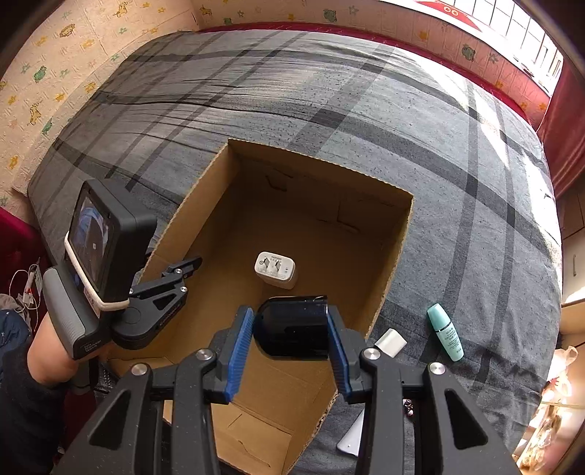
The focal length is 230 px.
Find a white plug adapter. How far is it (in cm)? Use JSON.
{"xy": [275, 269], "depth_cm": 24.1}
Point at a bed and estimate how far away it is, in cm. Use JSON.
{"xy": [293, 91], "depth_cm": 42.2}
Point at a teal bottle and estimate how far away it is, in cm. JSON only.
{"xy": [445, 331], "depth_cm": 22.4}
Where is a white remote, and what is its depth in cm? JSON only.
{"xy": [351, 435], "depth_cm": 20.5}
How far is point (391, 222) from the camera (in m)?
0.234
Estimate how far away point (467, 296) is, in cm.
24.9
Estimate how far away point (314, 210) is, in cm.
29.4
